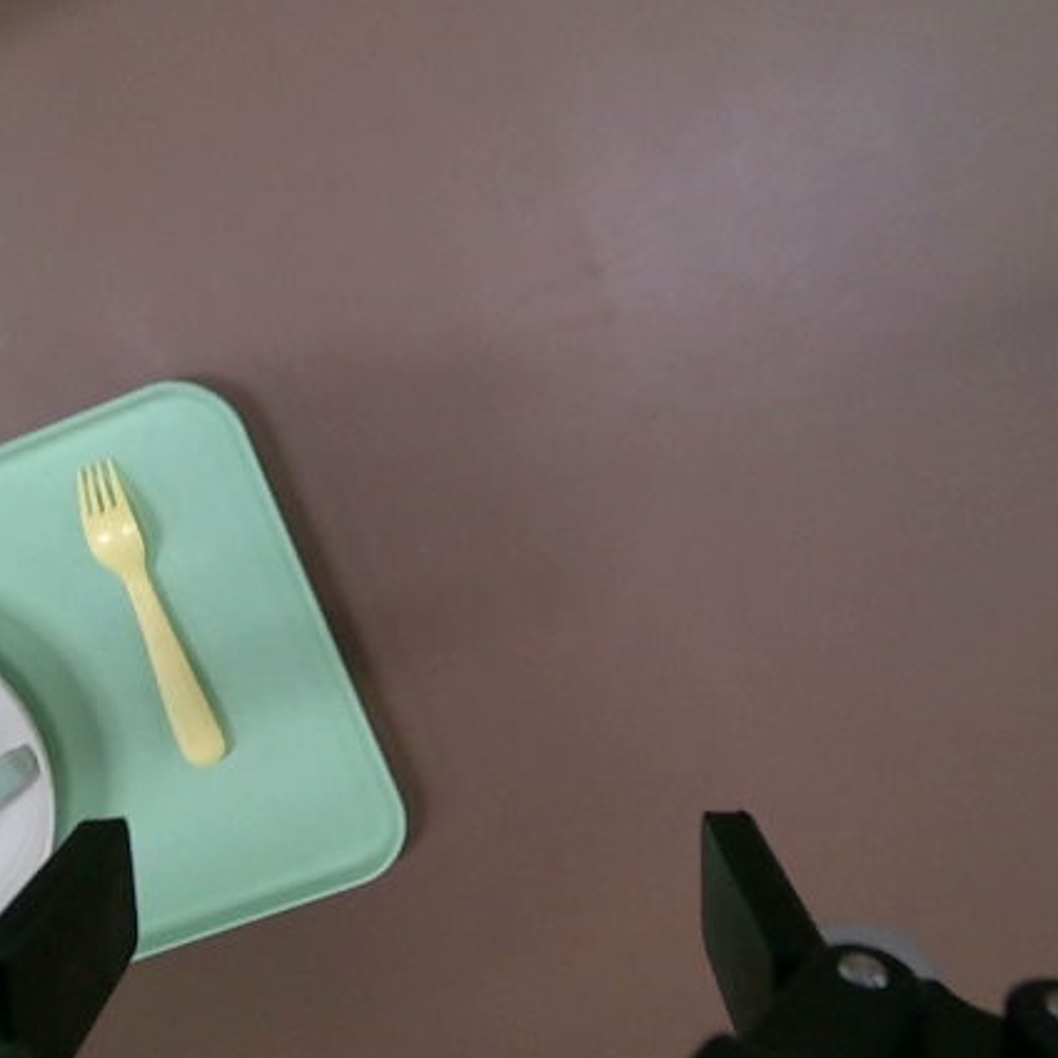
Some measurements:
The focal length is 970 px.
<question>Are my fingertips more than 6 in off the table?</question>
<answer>Yes.</answer>
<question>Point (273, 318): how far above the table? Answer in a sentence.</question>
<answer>It's 0.0 in up.</answer>
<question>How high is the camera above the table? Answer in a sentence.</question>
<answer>It's 17.8 in up.</answer>
